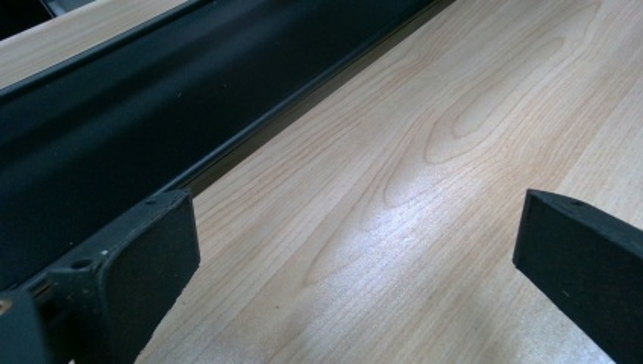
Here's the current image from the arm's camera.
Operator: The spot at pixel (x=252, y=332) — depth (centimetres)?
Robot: 14.9cm
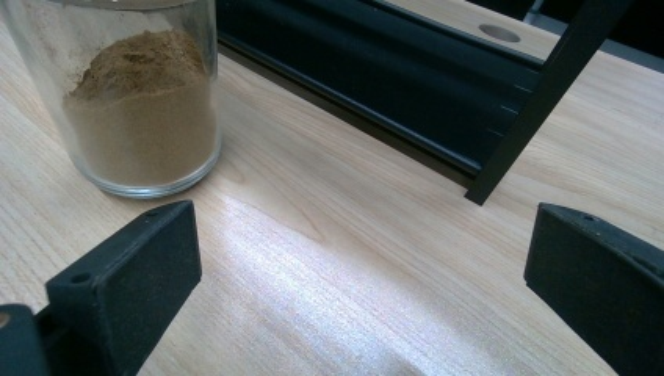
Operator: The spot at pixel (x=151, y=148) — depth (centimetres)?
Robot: 13.6cm
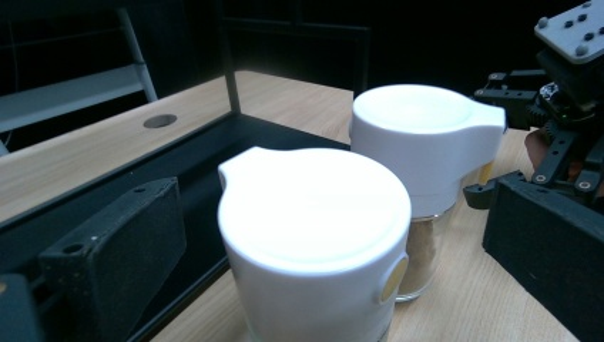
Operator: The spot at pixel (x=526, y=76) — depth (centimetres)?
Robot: 25.9cm
